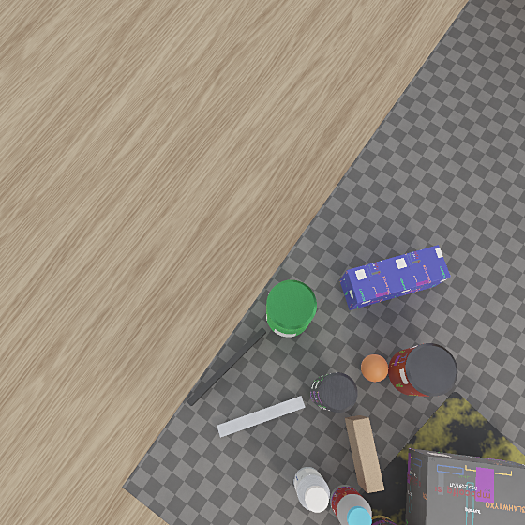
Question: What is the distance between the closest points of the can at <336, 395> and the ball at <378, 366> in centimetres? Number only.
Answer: 3.6

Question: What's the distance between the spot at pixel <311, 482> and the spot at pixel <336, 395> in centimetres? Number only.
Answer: 12.2

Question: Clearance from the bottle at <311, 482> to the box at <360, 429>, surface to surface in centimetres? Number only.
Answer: 5.3

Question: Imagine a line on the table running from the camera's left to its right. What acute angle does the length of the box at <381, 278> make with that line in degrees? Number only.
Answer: 16

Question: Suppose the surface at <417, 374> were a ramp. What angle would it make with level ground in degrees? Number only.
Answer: 0

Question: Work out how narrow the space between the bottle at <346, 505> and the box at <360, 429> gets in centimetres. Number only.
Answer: 0.9

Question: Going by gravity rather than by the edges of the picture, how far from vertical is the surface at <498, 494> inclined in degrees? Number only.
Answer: 90

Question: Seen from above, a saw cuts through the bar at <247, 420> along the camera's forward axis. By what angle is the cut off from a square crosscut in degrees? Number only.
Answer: 19

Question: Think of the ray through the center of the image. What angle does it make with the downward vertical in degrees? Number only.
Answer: 15

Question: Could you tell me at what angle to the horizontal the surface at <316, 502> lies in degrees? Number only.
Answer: 0

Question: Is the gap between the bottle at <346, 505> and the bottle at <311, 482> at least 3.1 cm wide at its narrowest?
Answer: Nope

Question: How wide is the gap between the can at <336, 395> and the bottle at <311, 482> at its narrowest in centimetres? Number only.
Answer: 8.9

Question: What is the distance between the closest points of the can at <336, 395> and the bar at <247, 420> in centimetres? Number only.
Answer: 1.4

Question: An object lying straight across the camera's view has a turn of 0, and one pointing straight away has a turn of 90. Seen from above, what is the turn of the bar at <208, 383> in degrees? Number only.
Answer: 44

